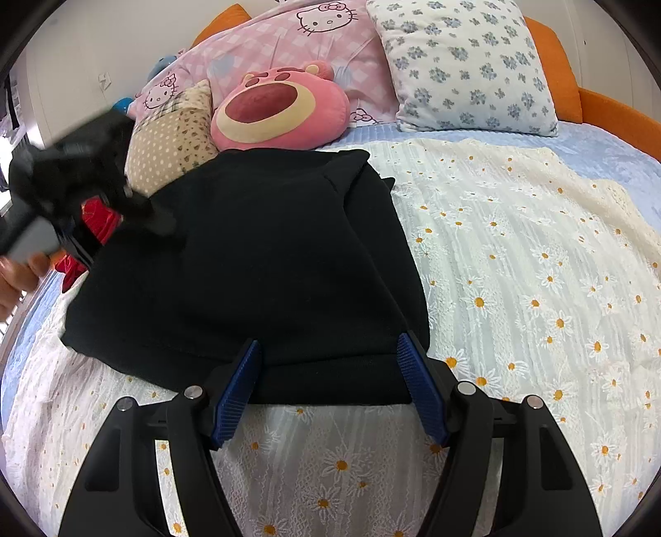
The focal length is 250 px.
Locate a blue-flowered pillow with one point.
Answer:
(462,62)

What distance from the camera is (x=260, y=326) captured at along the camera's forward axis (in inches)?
4.63

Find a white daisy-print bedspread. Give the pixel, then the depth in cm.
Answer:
[516, 289], 11.0 cm

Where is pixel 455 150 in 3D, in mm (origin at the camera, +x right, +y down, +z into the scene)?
(164, -164, 278)

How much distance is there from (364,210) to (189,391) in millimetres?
141

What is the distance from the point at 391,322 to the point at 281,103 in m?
0.499

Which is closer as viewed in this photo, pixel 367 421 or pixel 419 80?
pixel 367 421

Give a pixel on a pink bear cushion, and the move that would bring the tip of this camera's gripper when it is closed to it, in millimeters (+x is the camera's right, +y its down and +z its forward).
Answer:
(281, 108), offset (-101, -372, 297)

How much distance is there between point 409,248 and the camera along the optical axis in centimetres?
14.4

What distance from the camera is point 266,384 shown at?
0.105 meters

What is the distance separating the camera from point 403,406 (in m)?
0.093

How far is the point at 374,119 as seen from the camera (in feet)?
1.839

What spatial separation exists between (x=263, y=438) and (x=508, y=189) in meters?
0.257

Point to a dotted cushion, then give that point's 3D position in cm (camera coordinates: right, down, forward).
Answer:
[173,140], at (-38.7, -33.3, 47.5)

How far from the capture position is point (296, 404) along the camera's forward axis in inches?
4.11

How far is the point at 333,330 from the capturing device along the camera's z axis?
11.4 cm

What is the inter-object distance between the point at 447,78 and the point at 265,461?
595mm

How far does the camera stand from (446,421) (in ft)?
0.199

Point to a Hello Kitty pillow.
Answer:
(313, 29)

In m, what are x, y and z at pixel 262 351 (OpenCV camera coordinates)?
(-0.032, 0.035, 0.113)

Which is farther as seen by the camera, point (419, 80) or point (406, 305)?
point (419, 80)

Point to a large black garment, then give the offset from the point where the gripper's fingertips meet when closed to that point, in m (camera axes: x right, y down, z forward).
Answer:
(256,264), offset (-0.040, -0.042, -0.001)

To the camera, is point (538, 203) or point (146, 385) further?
point (538, 203)
